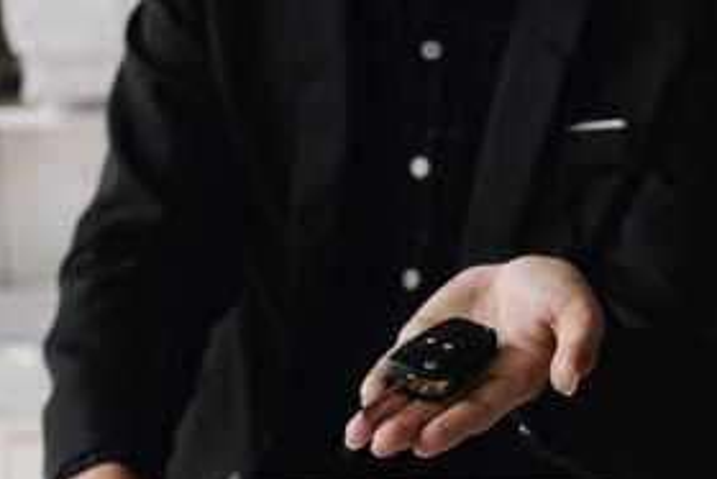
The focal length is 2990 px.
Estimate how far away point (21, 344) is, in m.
2.722
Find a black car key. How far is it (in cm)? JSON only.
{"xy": [441, 359], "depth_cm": 170.4}
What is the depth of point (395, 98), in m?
2.193
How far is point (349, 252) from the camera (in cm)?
220.4
